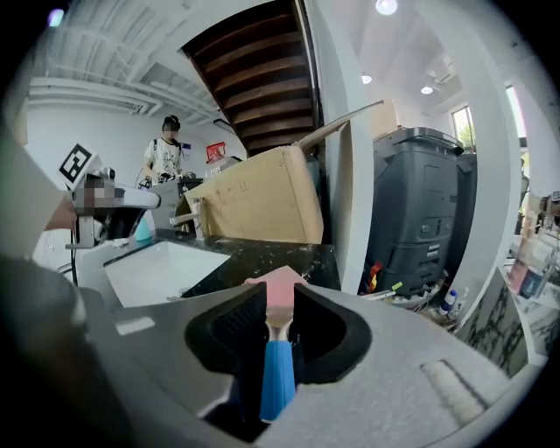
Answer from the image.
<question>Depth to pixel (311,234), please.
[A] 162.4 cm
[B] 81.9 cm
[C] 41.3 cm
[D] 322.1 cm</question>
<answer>[C]</answer>
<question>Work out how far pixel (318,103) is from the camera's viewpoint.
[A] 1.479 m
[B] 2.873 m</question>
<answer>[A]</answer>
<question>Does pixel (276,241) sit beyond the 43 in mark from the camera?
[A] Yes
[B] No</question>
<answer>[B]</answer>
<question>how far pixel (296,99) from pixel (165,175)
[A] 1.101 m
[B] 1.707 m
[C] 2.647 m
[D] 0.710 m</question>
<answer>[B]</answer>
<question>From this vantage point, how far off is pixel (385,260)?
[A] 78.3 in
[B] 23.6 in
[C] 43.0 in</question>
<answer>[B]</answer>
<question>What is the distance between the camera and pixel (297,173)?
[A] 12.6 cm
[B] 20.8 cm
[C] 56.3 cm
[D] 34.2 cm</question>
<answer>[D]</answer>
